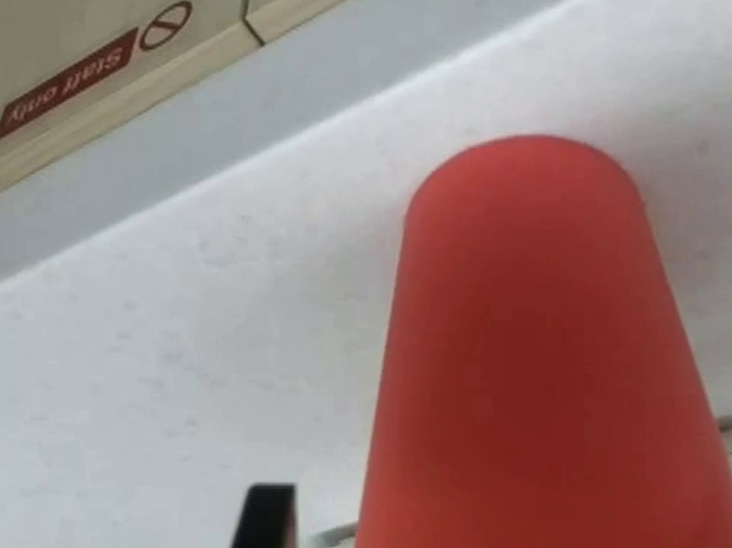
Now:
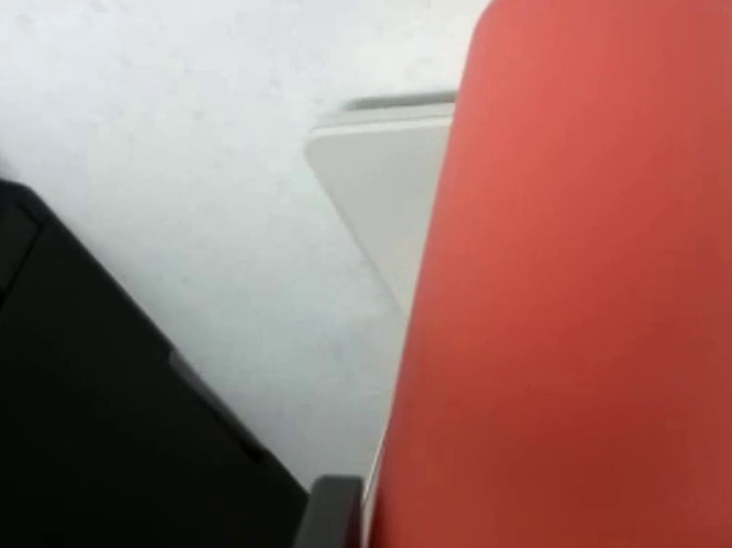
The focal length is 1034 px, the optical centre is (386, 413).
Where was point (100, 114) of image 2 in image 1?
out of view
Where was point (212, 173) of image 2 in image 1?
out of view
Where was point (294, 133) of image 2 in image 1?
out of view
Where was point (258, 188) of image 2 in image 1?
out of view
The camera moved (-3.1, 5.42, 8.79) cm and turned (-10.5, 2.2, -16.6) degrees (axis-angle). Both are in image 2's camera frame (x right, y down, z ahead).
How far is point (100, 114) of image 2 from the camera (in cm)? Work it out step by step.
Same point in image 1: out of view, so can't triangulate
Estimated depth ~ 33.2 cm
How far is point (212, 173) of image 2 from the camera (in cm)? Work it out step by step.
Same point in image 1: out of view, so can't triangulate
Estimated depth ~ 34.4 cm
